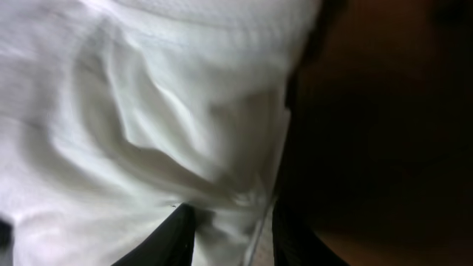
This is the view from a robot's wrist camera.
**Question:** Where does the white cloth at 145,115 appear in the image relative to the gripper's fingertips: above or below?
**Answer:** above

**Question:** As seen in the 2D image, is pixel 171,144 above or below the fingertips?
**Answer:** above

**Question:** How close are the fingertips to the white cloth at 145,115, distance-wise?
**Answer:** 5.4 cm

